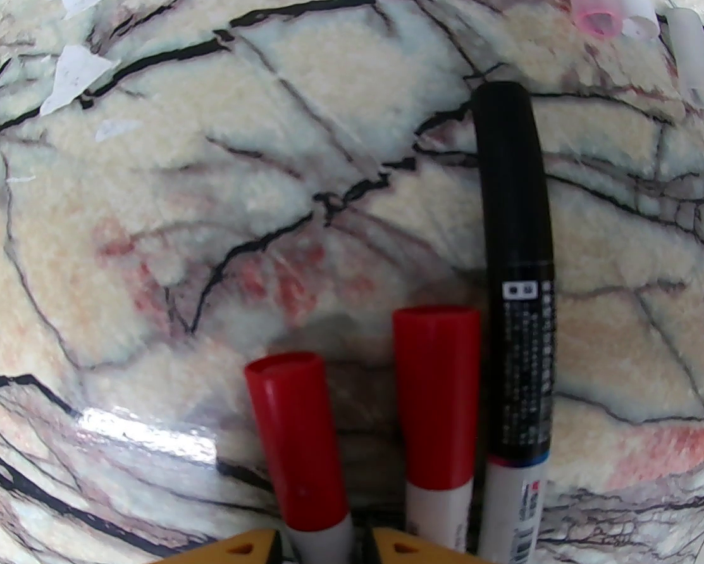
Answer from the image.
<question>what depth is the spot at x=165, y=519 at
I need it in cm. A rough figure will do.</question>
<answer>around 9 centimetres</answer>
<question>Are the camera and the spot at x=392, y=492 less than 14 centimetres apart?</question>
<answer>yes</answer>
<question>What's the 3D distance the spot at x=244, y=209 to the spot at x=392, y=492 in cm? A rough figure will do.</question>
<answer>around 8 centimetres</answer>
<question>Say how far the spot at x=165, y=519 is from the spot at x=128, y=508. I need it in cm. A rough figure will do.</question>
<answer>around 1 centimetre</answer>
<question>Tell me the distance from the camera to the spot at x=151, y=125. I need it in cm. A rough figure will do.</question>
<answer>around 9 centimetres</answer>
